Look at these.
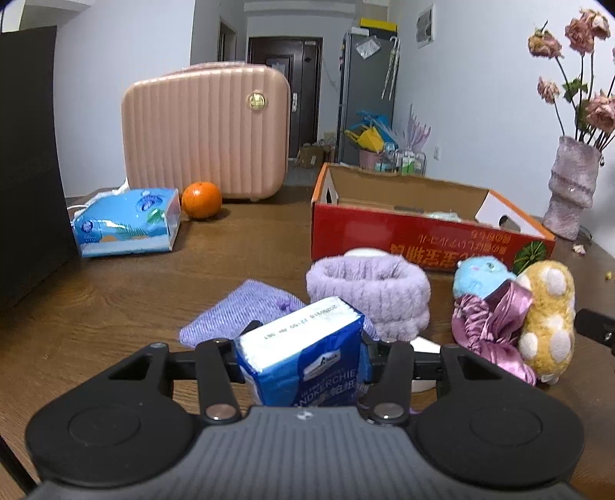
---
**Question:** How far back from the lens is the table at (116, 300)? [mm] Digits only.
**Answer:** 242

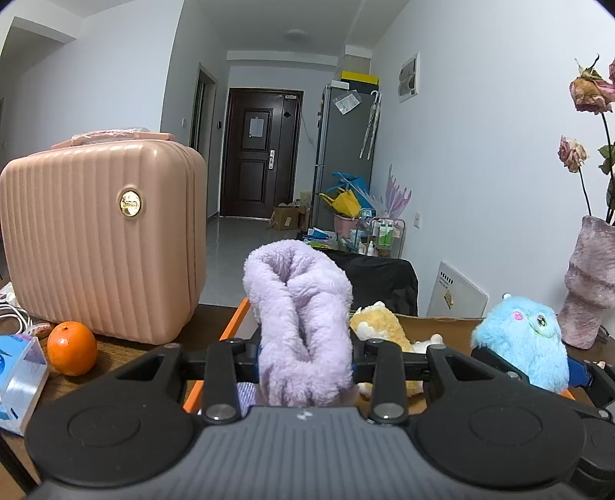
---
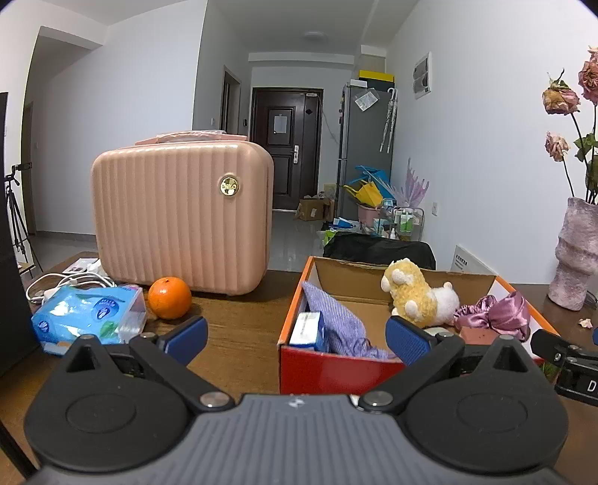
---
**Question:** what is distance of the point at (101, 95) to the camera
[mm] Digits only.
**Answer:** 2147

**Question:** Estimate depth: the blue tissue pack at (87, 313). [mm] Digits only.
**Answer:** 248

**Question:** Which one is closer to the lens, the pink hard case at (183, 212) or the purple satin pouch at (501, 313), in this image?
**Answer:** purple satin pouch

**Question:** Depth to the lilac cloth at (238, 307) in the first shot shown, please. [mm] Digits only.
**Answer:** 198

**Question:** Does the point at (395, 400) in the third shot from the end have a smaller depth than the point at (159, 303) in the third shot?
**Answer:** Yes

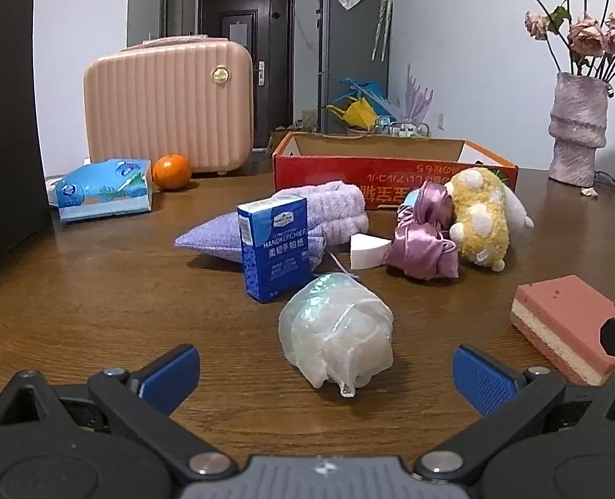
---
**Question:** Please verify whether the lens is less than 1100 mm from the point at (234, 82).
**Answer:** Yes

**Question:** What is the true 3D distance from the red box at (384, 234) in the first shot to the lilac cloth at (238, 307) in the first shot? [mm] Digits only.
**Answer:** 176

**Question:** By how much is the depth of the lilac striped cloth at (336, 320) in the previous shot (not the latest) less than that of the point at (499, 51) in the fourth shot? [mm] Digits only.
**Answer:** 1022

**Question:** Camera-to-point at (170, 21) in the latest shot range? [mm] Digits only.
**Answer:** 3465

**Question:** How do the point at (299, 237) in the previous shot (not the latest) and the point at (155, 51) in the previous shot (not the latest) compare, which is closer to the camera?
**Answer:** point at (155, 51) in the previous shot (not the latest)

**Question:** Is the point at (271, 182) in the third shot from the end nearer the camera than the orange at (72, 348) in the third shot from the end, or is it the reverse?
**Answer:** orange at (72, 348) in the third shot from the end

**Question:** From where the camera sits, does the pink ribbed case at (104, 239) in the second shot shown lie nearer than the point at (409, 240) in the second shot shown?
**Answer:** Yes

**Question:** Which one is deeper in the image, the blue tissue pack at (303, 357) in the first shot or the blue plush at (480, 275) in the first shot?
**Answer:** blue plush

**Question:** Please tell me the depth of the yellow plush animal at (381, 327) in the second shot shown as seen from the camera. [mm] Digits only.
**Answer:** 262

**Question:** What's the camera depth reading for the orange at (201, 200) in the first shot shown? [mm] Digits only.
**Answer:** 399

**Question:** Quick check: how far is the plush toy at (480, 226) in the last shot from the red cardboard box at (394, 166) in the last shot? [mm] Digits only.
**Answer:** 176

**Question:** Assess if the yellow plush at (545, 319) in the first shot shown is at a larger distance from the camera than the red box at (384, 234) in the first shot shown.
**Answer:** No

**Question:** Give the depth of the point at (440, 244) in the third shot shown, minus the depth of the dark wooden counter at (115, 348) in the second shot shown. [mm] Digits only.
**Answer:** 1313

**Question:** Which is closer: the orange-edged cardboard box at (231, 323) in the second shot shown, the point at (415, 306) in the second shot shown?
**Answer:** orange-edged cardboard box at (231, 323) in the second shot shown

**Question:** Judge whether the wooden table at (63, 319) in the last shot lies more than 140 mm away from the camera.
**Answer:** Yes

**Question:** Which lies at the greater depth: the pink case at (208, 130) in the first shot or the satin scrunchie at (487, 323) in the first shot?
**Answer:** pink case

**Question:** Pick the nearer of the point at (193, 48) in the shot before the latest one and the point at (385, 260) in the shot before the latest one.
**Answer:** point at (385, 260) in the shot before the latest one

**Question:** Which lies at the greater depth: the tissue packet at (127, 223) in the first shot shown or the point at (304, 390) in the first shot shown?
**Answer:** tissue packet at (127, 223) in the first shot shown

